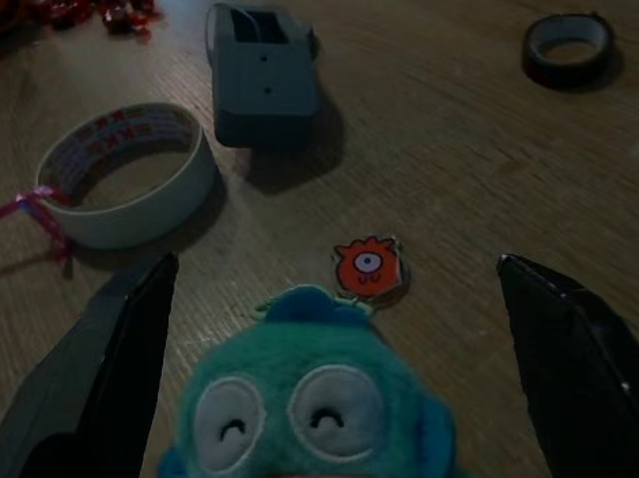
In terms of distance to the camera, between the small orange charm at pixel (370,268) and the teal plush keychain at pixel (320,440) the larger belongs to the small orange charm.
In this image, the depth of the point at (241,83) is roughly 25.8 cm.
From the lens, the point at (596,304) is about 8.3 cm away.
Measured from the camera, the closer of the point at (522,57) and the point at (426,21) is the point at (522,57).
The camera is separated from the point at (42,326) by 22.1 cm.
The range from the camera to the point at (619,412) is 7.0 cm.
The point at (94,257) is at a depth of 24.2 cm.
